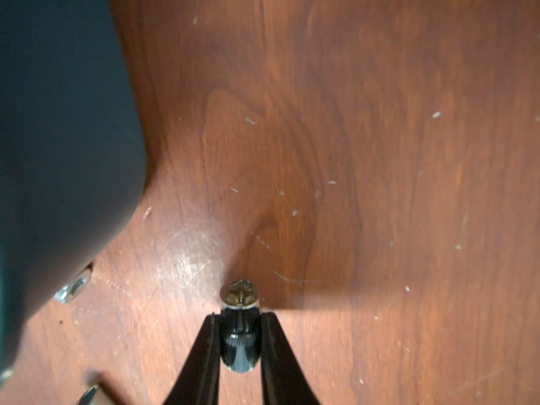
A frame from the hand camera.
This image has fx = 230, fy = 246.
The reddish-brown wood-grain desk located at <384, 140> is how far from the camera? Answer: 7.9 centimeters
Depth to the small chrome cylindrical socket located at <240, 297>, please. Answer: 9.1 centimeters
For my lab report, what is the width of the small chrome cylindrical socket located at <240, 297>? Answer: 1.5 centimeters
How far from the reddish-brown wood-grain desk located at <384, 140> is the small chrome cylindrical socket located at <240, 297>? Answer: 7.6 centimeters
